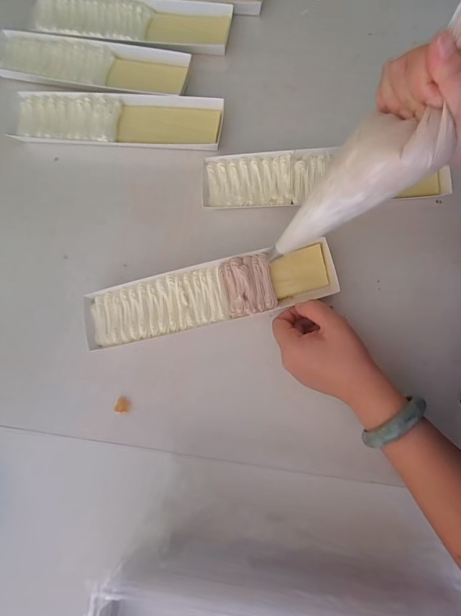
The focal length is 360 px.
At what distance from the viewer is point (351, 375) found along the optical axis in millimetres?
350

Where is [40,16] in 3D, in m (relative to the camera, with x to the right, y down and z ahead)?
(-0.281, -0.442, 0.521)

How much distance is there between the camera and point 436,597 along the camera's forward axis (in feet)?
1.109

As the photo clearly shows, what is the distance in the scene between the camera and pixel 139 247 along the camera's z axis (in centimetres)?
48.4

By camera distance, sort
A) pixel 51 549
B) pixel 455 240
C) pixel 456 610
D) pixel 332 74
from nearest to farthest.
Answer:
pixel 456 610, pixel 455 240, pixel 332 74, pixel 51 549

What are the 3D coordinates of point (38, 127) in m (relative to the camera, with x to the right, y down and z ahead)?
(-0.259, -0.253, 0.496)

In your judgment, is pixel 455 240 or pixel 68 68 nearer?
pixel 455 240

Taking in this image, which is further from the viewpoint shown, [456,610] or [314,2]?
[314,2]

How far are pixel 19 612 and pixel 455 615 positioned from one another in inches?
18.27

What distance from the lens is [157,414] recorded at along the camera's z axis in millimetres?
454

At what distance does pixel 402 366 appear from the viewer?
41.1 centimetres

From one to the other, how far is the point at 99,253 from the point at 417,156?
0.398 meters

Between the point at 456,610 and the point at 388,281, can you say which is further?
the point at 388,281

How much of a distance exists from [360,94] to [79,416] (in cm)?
53.9

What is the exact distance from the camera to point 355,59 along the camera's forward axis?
0.457 m

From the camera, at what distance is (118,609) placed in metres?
0.314

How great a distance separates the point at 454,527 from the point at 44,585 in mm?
474

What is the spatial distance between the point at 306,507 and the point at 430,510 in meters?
0.125

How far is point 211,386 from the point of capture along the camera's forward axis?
46.6cm

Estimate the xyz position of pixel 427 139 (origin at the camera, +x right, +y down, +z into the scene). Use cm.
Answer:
(14.8, -12.7, 24.4)

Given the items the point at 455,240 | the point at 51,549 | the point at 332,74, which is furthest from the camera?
the point at 51,549

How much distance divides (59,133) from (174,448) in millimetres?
432

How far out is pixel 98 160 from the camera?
1.656ft
